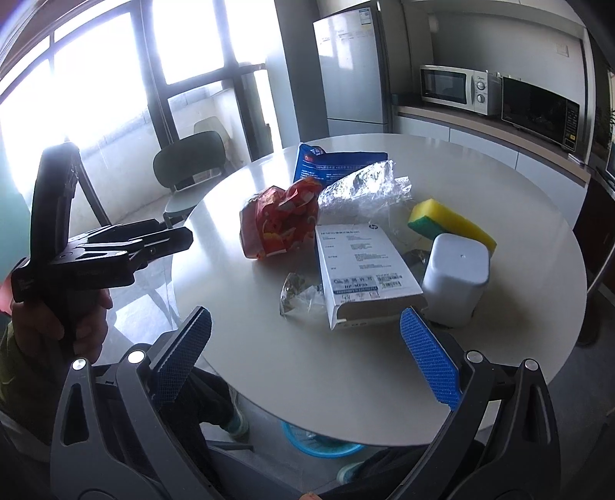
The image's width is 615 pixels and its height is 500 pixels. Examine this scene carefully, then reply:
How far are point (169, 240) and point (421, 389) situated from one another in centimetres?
22.2

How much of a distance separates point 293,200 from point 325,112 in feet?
5.330

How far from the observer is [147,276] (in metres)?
1.476

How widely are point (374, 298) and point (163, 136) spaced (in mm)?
2056

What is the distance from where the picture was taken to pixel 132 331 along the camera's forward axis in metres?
1.090

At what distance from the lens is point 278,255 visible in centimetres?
29.7

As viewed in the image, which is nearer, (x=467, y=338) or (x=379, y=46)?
(x=467, y=338)

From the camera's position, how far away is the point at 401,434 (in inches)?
4.67

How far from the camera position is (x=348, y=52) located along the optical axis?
42.49 inches

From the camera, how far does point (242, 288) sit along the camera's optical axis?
0.861 ft

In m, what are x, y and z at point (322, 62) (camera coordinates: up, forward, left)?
(1.234, 1.272, -0.117)

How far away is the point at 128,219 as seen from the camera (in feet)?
7.912

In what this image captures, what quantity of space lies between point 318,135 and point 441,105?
0.963m

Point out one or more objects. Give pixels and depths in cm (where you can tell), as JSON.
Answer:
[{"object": "dark chair", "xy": [188, 169], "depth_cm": 137.1}, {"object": "yellow-green sponge", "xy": [450, 223], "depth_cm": 19.1}, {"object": "blue basket", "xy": [323, 442], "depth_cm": 57.1}, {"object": "red snack bag", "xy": [281, 223], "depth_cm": 27.5}, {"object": "small clear wrapper", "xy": [300, 296]}, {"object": "blue pouch", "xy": [338, 162], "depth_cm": 35.7}]

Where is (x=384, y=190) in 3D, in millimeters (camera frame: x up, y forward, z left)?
(58, 244, -86)

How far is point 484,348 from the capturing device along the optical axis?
0.498 feet

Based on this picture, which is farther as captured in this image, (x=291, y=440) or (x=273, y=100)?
(x=273, y=100)

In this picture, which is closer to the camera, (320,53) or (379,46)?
(379,46)
